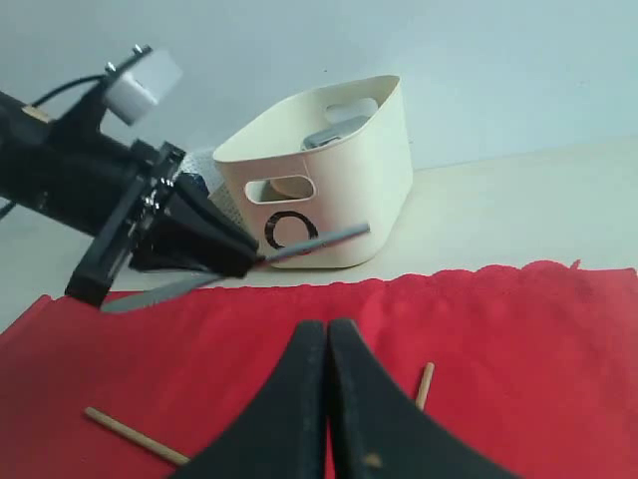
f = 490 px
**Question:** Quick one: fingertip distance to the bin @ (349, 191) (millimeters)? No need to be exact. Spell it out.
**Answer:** three hundred seventy-six millimetres

